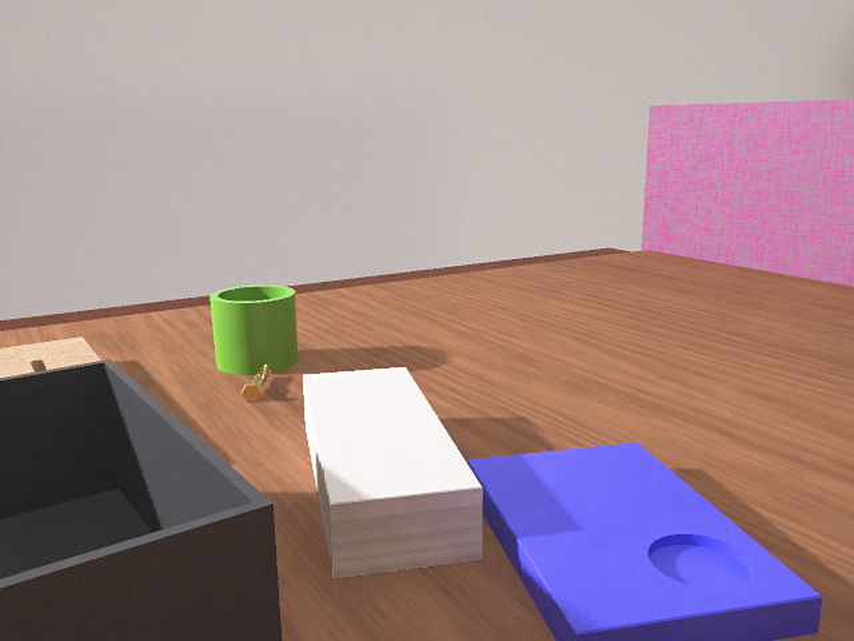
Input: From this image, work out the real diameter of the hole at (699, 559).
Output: Approximately 2.9 centimetres
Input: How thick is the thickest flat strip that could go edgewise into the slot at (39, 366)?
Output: Approximately 0.7 centimetres
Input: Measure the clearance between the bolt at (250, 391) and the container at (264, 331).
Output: Approximately 0.5 centimetres
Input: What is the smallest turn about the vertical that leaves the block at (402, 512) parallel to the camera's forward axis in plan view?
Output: Approximately 12°
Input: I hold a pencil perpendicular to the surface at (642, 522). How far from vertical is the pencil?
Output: Approximately 0°
